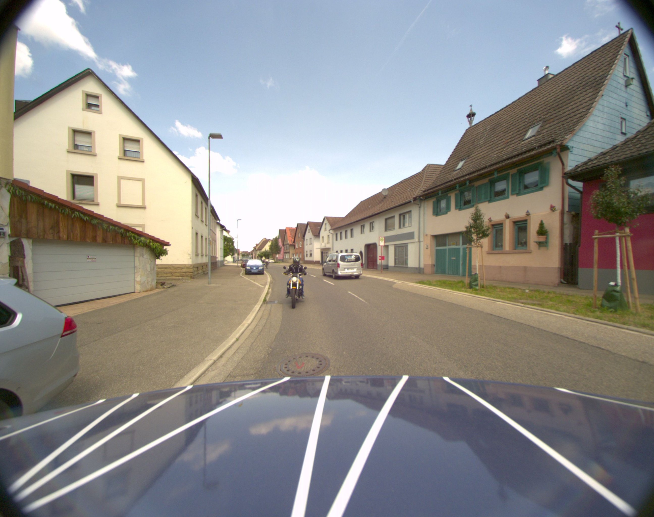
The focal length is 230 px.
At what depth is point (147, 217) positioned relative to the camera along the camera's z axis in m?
14.5

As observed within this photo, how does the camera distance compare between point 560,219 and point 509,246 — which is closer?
point 560,219

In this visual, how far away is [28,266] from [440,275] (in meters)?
19.3

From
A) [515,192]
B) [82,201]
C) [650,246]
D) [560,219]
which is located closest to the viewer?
[650,246]

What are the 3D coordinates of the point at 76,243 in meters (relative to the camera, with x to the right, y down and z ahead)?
(-7.74, -0.54, 7.05)

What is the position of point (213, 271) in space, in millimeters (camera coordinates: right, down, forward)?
(-12956, 1163, 26014)

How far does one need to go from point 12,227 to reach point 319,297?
8789 mm

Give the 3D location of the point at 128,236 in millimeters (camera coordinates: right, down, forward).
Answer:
(-7657, -925, 8796)

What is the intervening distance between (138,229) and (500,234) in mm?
21423

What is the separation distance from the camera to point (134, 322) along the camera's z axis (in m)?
5.86

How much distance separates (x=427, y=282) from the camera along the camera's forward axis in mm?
13093

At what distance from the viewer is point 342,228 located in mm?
34461

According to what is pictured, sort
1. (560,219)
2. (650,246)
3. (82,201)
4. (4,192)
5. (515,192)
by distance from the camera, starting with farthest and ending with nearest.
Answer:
(82,201)
(515,192)
(560,219)
(650,246)
(4,192)

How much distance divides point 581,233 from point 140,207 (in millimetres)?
22284

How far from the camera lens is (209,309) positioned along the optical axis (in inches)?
296

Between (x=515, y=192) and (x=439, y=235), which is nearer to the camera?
(x=515, y=192)

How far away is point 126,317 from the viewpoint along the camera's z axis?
20.5 feet

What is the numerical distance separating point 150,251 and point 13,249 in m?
4.16

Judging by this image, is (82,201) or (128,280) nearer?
(128,280)

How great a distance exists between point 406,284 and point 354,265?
3379mm

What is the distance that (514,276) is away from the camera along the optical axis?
11363 millimetres

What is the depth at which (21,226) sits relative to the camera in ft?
19.0

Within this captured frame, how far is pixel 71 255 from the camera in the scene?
7.18 meters
